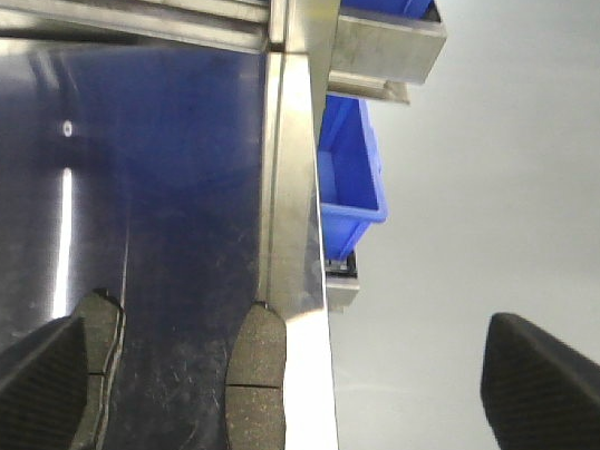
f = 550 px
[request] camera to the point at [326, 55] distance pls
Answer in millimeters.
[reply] 542
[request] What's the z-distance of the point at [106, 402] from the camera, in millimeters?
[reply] 314
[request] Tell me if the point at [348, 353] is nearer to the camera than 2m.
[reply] yes
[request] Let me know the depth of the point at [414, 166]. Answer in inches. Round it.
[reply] 62
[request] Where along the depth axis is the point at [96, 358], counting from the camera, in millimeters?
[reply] 321
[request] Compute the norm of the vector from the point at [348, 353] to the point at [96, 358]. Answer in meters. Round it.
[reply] 0.95
